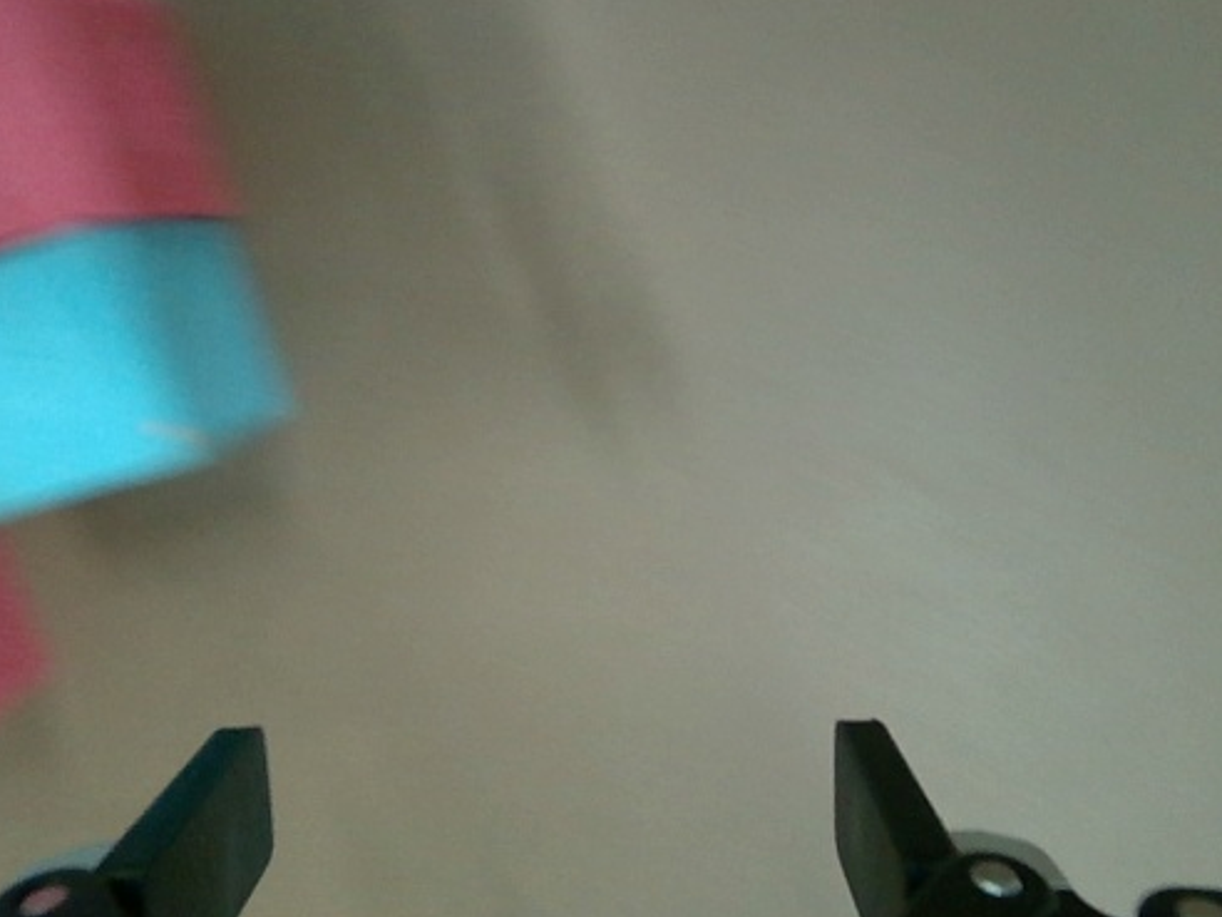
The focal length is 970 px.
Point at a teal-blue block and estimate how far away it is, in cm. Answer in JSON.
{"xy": [78, 366], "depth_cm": 22.0}
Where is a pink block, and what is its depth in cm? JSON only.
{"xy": [11, 95], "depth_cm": 21.0}
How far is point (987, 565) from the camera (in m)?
0.288
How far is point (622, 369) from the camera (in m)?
0.279
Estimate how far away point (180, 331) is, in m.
0.235
